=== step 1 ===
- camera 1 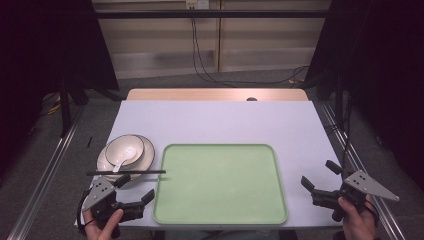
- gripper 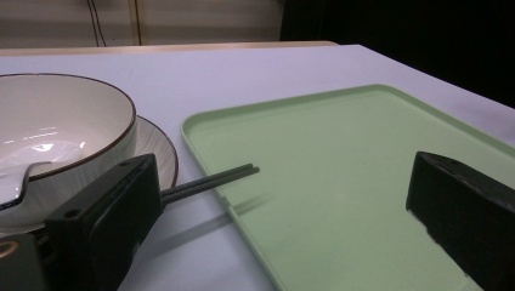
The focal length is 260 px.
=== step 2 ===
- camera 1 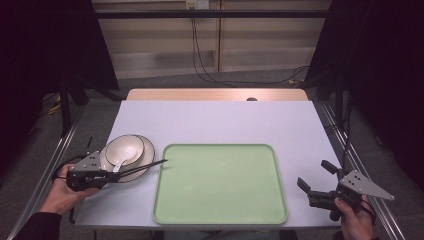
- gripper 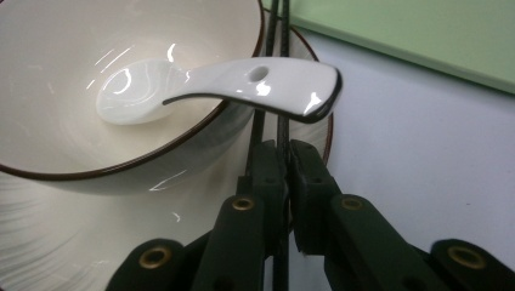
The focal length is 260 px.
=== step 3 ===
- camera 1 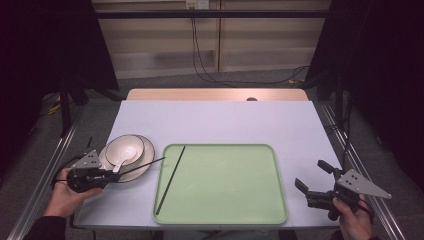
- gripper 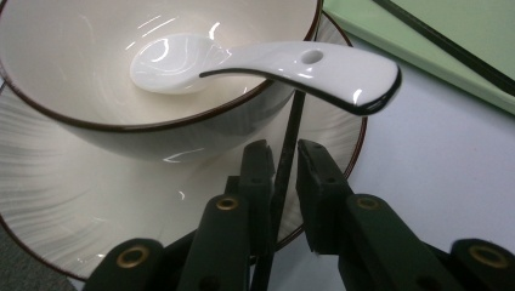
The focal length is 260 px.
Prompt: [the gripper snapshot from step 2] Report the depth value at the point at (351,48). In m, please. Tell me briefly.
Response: Depth: 0.180 m.

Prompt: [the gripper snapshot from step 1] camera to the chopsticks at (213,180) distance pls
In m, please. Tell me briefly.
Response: Somewhere near 0.181 m.

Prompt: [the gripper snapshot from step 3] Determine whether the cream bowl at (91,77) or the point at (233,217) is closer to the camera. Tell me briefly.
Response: The point at (233,217), it seems.

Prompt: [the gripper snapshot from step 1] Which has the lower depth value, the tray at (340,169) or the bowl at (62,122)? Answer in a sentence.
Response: The bowl is in front.

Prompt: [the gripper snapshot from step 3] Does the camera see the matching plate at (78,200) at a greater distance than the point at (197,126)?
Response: Yes.

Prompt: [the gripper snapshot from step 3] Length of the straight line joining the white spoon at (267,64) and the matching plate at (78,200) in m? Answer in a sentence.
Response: I get 0.116 m.

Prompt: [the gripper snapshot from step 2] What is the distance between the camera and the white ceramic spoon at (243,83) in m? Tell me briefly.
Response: Estimated at 0.071 m.

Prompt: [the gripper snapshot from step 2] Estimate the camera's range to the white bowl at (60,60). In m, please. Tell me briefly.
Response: 0.124 m.

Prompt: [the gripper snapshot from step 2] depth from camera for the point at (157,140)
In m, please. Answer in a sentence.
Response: The depth is 0.138 m.

